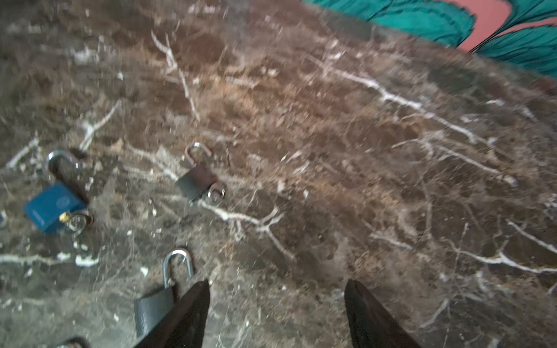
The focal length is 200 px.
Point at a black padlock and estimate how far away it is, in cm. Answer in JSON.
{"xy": [200, 183], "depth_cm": 21.2}
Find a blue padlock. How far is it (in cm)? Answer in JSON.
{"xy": [57, 202], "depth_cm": 19.3}
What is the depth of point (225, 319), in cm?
18.4
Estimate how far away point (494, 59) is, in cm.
33.5
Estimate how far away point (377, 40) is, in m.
0.33
